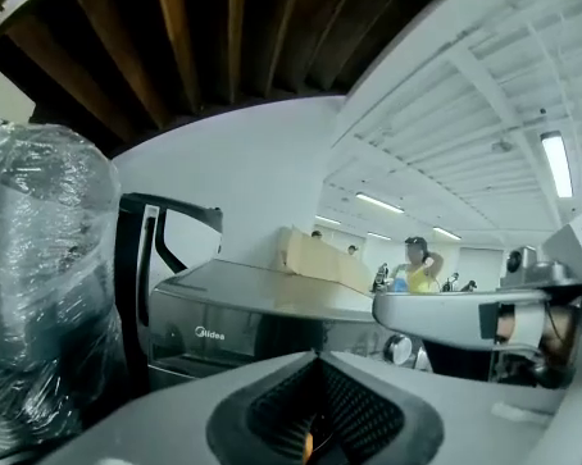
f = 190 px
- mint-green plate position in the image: No mint-green plate in view.
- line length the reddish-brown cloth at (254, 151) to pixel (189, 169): Not in this picture.
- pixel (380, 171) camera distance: 2.77 meters.
